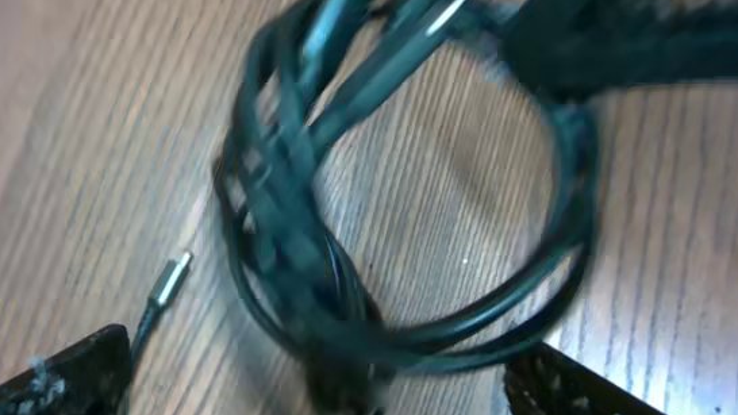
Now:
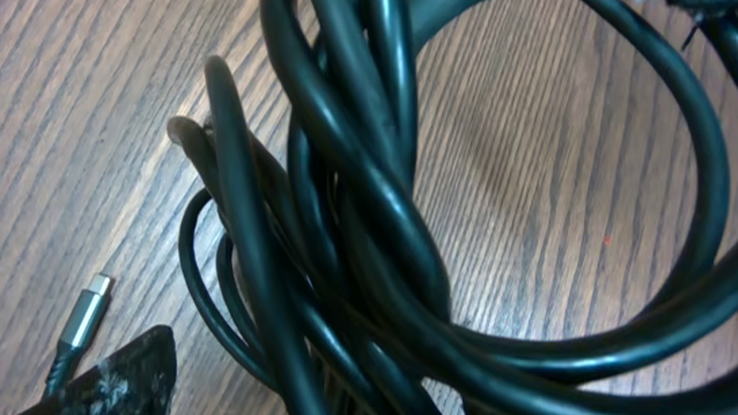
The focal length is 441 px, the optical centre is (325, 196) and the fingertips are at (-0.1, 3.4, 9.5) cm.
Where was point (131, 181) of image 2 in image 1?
[199, 183]
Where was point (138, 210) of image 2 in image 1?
[206, 205]
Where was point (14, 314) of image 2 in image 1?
[118, 291]
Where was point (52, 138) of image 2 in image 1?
[135, 153]
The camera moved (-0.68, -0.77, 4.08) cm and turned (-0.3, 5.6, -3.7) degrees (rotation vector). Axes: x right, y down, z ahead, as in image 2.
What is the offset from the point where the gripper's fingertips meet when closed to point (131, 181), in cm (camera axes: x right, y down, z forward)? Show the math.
Match in image 1: (199, 183)
Lens distortion: small
With the camera's turn undone = (199, 183) rotated by (0.3, -5.6, 3.7) degrees = (152, 170)
Shift in x = 152 − 131 = 21 px
Pixels from centre = 152 − 325 = -173 px
Depth = (focal length × move right − pixels from centre × move ahead) ÷ shift = (441 × (-0.68) − (-173) × 4.08) ÷ 21 = (-299.88 − (-705.84)) ÷ 21 = 405.96 ÷ 21 = 19.3 cm
Right of the camera = (x − centre x) × depth ÷ focal length = (131 − 325) × 19.3 ÷ 441 = -8.5 cm
Down from the camera = (y − centre y) × depth ÷ focal length = (181 − 196) × 19.3 ÷ 441 = -0.7 cm
From the fingertips = (right, down, depth) − fingertips = (-8.5, -0.7, 19.3) − (-0.1, 3.4, 9.5) = (-8.4, -4.1, 9.8) cm
Between the fingers? no
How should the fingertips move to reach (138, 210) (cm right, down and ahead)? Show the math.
Match in image 1: (206, 205)
Lens distortion: small
With the camera's turn undone = (206, 205) rotated by (0.3, -5.6, 3.7) degrees = (158, 194)
Shift in x = 158 − 138 = 20 px
Pixels from centre = 158 − 325 = -167 px
Depth = (focal length × move right − pixels from centre × move ahead) ÷ shift = (441 × (-0.68) − (-167) × 4.08) ÷ 20 = (-299.88 − (-681.36)) ÷ 20 = 381.48 ÷ 20 = 19.1 cm
Right of the camera = (x − centre x) × depth ÷ focal length = (138 − 325) × 19.1 ÷ 441 = -8.1 cm
Down from the camera = (y − centre y) × depth ÷ focal length = (210 − 196) × 19.1 ÷ 441 = 0.6 cm
From the fingertips = (right, down, depth) − fingertips = (-8.1, 0.6, 19.1) − (-0.1, 3.4, 9.5) = (-8.0, -2.8, 9.6) cm
Between the fingers? no
